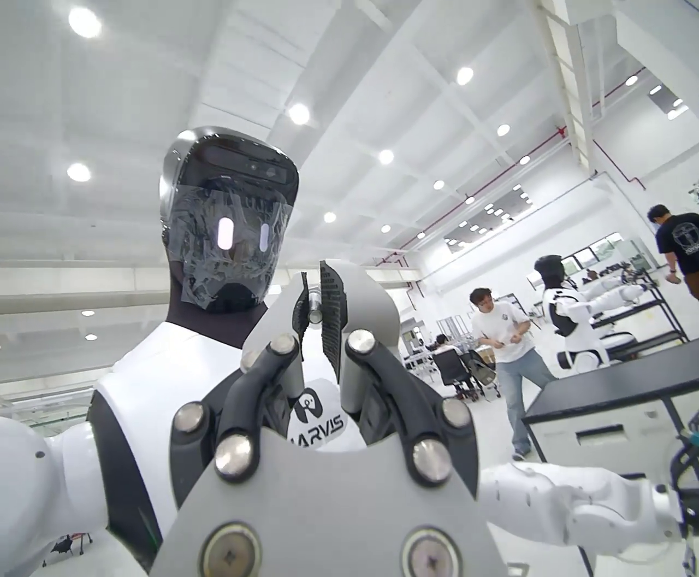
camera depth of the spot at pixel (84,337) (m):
3.90
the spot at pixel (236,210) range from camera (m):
0.30
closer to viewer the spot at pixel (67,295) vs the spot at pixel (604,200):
spot at pixel (67,295)
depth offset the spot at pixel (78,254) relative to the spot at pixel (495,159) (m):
-1.36
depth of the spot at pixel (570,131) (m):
4.16
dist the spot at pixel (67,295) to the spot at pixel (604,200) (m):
8.55
